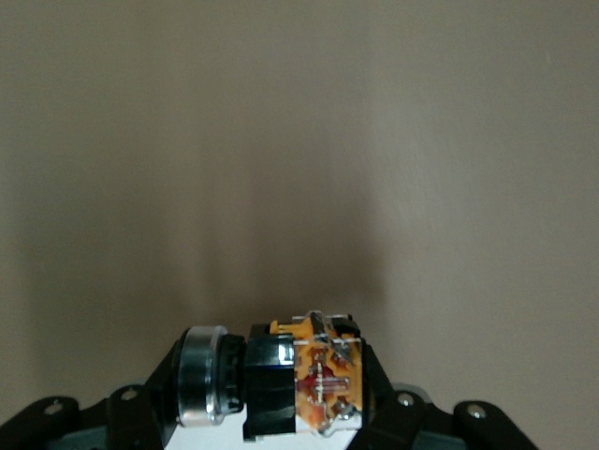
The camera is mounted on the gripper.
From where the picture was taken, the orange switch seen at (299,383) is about 12.4cm away.
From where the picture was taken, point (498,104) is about 21.4cm away.
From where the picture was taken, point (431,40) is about 21.6cm away.
